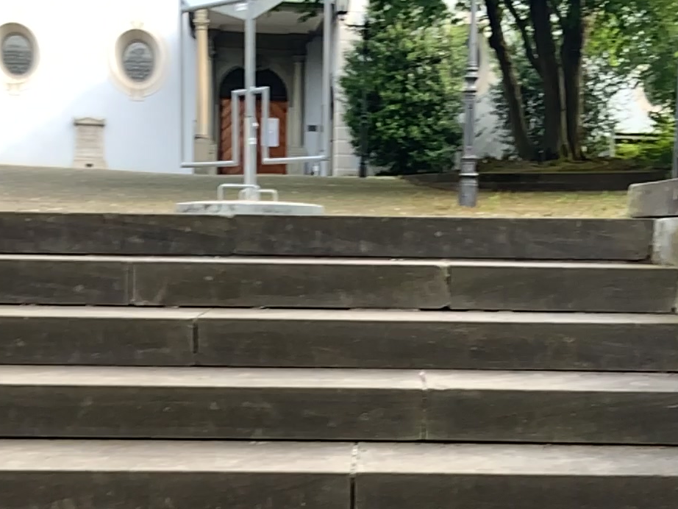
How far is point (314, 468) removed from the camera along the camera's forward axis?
9.22 feet

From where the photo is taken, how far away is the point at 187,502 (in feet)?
8.86

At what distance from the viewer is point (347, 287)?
145 inches

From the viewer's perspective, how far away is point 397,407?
3.07 meters

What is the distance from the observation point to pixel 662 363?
3.25 metres

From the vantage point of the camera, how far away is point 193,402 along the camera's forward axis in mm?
3098
